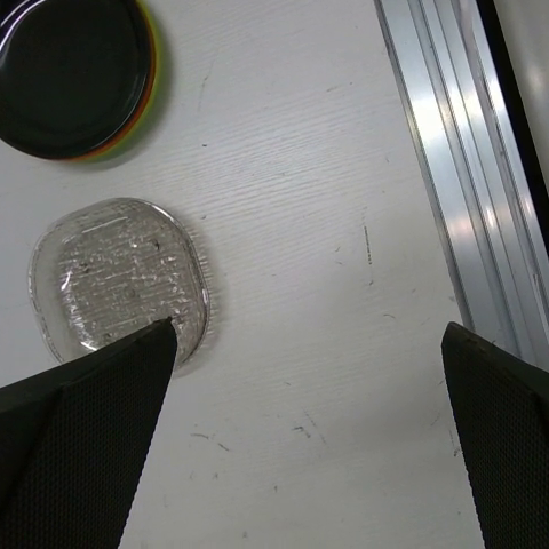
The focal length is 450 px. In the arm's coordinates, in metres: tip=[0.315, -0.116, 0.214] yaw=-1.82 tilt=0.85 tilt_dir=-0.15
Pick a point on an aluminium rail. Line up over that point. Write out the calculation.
Aluminium rail: at (463, 183)
Where the gripper would land: (348, 292)
Error right in the image ≈ 0.087 m
Error up in the image ≈ 0.084 m
Image right, in the arm's axes = (cos(yaw), sin(yaw)) = (cos(-1.82), sin(-1.82)) = (-0.247, -0.969)
Image up, in the arm's axes = (-sin(yaw), cos(yaw)) = (0.969, -0.247)
Move = error right × image right + error up × image up = 0.087 × (-0.247, -0.969) + 0.084 × (0.969, -0.247) = (0.060, -0.105) m
New position = tip + move = (0.315, -0.116) + (0.060, -0.105) = (0.375, -0.221) m
Length of the move = √(0.060² + (-0.105)²) = 0.121 m
Lined up before the move (within 0.02 m)? 0.121 ≥ 0.02, so no
